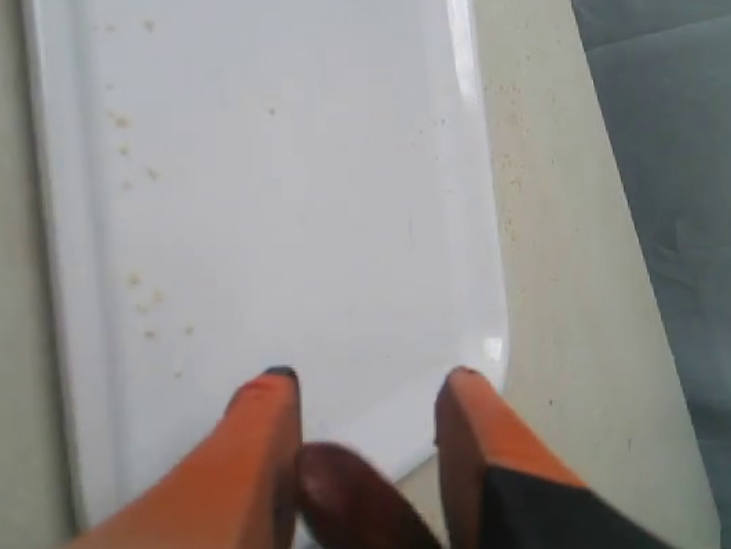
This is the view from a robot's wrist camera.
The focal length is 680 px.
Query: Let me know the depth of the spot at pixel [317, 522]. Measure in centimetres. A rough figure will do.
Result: about 9 cm
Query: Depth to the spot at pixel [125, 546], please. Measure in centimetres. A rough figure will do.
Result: about 7 cm
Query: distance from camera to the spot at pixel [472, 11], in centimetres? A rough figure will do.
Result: about 27 cm
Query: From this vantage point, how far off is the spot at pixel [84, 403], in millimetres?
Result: about 117 mm
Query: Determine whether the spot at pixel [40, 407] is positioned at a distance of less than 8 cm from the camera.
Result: no
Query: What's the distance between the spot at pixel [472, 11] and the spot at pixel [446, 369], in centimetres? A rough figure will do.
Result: about 14 cm
